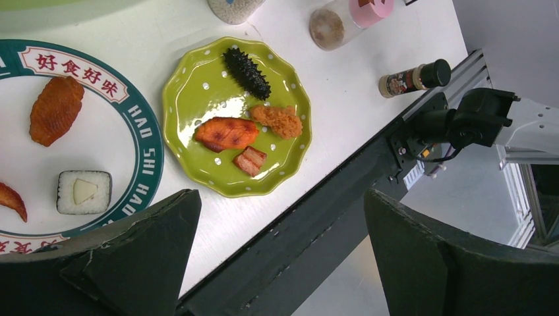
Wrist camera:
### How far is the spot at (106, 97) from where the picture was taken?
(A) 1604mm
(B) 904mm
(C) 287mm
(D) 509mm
C

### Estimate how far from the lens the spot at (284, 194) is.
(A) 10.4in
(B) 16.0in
B

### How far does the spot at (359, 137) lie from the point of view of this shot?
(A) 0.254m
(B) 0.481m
B

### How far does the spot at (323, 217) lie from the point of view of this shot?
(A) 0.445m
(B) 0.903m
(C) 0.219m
A

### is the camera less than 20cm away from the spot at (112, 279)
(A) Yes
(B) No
A

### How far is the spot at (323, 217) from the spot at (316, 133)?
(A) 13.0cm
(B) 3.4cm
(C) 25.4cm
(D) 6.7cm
A

